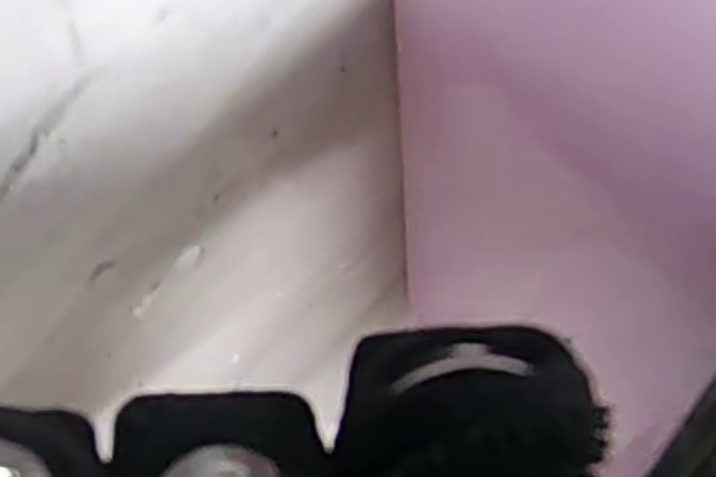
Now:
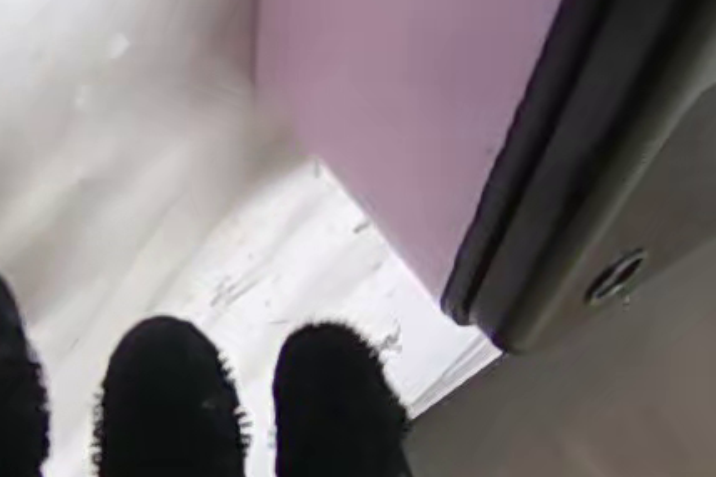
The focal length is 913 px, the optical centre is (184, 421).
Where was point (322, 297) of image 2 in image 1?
hidden
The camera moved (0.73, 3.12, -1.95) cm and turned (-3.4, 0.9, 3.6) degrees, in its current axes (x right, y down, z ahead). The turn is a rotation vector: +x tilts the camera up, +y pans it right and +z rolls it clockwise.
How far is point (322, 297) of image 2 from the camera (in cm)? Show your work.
Match in image 1: hidden, so can't triangulate
Depth ≈ 28.0 cm
